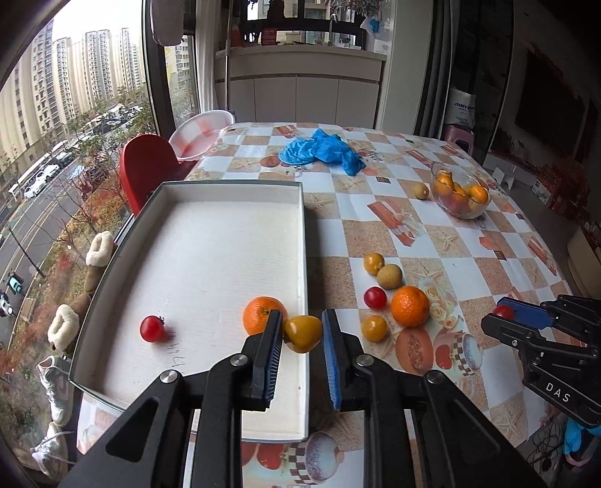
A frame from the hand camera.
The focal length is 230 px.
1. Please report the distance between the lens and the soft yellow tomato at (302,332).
approximately 10.7 centimeters
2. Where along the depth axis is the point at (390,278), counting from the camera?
approximately 21.7 centimeters
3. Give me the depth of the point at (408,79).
approximately 106.0 centimeters
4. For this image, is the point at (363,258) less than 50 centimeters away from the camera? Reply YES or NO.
YES
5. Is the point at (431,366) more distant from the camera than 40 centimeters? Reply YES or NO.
NO
